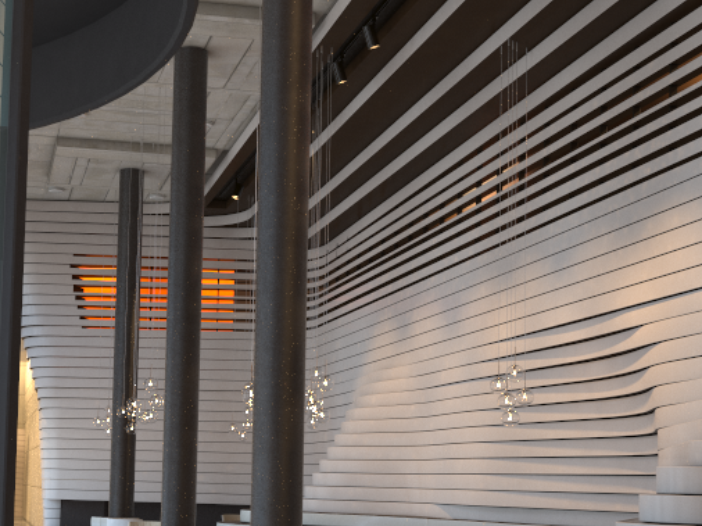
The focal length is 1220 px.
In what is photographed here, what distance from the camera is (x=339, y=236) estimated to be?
67.1 ft

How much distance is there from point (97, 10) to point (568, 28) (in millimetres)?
8522

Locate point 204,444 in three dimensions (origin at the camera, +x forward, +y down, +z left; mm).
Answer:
(21020, 3155, 2534)

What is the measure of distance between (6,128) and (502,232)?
470 inches

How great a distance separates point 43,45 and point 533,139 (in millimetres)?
9670

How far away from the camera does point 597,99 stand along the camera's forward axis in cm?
1208

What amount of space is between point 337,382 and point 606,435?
7.71 m

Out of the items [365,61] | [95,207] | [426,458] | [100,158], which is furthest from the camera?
[95,207]

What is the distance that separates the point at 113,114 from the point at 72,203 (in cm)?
521

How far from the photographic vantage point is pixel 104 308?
22569mm

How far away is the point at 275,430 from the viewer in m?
8.62

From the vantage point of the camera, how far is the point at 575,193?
487 inches

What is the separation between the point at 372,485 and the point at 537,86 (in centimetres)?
564

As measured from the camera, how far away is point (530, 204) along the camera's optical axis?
13.1 meters

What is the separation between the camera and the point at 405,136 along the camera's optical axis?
51.0 feet

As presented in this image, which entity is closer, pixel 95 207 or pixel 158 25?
pixel 158 25

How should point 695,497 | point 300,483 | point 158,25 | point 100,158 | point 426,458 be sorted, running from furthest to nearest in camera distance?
point 100,158 → point 426,458 → point 300,483 → point 695,497 → point 158,25

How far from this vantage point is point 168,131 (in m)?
17.2

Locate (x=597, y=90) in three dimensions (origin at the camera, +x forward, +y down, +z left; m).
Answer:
(12.18, -1.60, -2.29)

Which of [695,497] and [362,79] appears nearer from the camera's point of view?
[695,497]

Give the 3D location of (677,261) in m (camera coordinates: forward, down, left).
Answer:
(10.36, 0.01, -2.62)

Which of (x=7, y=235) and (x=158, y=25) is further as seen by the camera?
(x=158, y=25)

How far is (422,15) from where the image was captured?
12.7 metres
